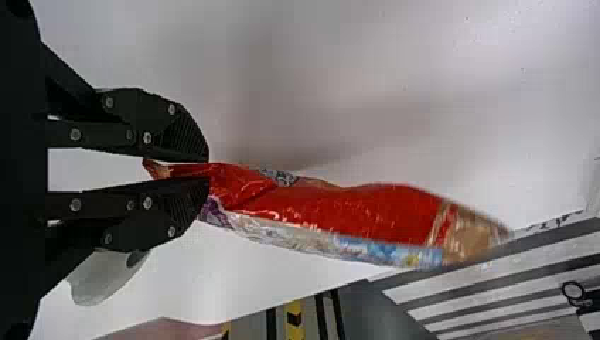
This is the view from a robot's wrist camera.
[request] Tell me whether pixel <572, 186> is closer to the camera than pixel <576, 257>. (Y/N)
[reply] Y.
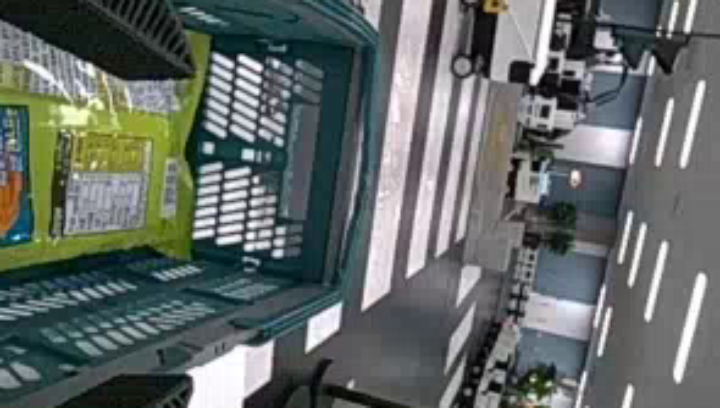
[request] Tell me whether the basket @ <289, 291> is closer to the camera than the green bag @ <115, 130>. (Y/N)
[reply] N.
